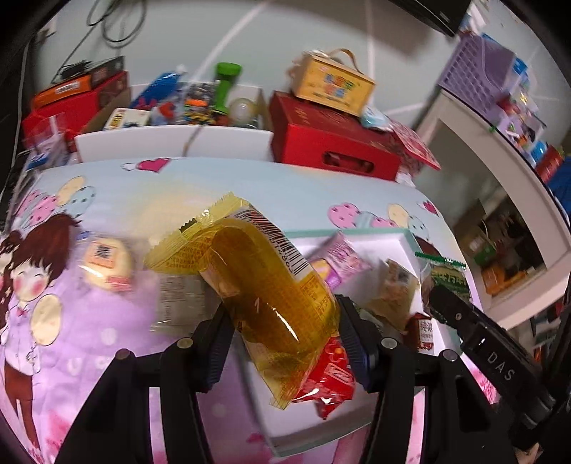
### Do you think the spot at (x=300, y=420) or the yellow snack packet @ (x=264, y=282) is closer to the camera? Reply in plain English.
Between the yellow snack packet @ (x=264, y=282) and the spot at (x=300, y=420), the nearer to the camera turns out to be the yellow snack packet @ (x=264, y=282).

### Measure the spot at (x=128, y=345) to the yellow snack packet @ (x=264, y=282), straight line. Reply in plain English.
The actual distance between the spot at (x=128, y=345) and the yellow snack packet @ (x=264, y=282) is close to 18.0 centimeters.

### For this image, determine the depth of the spot at (x=362, y=364). Reply in plain English.
The spot at (x=362, y=364) is at a depth of 7.1 centimeters.

### What distance is the round bun-like snack @ (x=107, y=267) from the camera at? Reply in plain English.
In this image, the depth of the round bun-like snack @ (x=107, y=267) is roughly 15.9 centimeters.

### What's the z-distance of the white tray @ (x=374, y=242) from the camera? Reply in plain English.
As far as I can tell, the white tray @ (x=374, y=242) is 32.9 centimeters from the camera.

